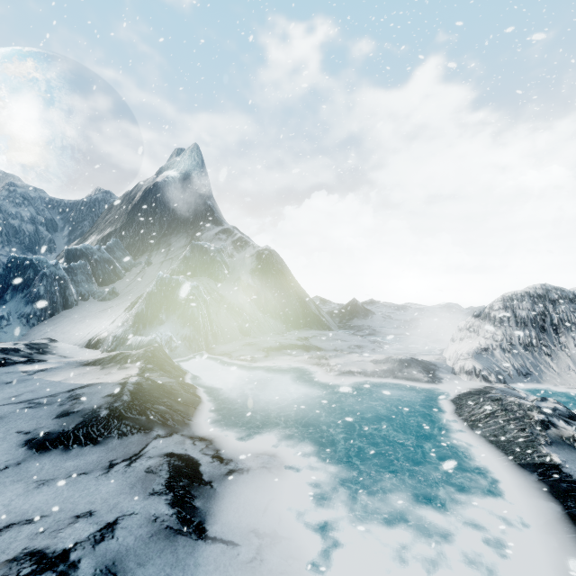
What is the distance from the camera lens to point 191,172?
53625 millimetres

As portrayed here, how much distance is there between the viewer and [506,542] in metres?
5.21

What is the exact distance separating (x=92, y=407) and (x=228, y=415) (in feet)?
14.3

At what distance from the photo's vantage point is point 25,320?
23.7 metres

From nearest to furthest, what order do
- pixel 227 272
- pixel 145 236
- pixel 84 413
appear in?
pixel 84 413, pixel 227 272, pixel 145 236

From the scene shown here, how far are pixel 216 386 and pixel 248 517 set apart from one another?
356 inches

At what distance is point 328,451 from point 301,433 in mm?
1246

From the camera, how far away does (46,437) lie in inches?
300

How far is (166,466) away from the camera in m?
6.50

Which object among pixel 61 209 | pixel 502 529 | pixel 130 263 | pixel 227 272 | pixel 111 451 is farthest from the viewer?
pixel 61 209

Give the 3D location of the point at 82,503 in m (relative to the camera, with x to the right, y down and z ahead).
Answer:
(-3.84, 4.03, 5.38)

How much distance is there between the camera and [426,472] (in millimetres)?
7383

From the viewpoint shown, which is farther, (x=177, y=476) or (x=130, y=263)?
(x=130, y=263)

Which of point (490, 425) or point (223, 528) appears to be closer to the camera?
point (223, 528)

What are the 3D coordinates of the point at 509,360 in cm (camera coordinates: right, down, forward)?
(1212, 396, 1573)

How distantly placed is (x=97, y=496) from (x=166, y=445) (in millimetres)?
2137

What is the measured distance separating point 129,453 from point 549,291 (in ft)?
76.6

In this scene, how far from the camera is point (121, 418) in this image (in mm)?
8414

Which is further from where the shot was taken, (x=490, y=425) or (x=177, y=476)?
(x=490, y=425)

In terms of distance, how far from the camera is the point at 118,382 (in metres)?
11.1

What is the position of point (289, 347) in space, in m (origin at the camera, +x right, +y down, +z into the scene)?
(0.10, 4.41, 21.20)

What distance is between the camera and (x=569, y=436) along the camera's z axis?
25.8ft

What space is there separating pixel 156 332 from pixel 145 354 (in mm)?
5920
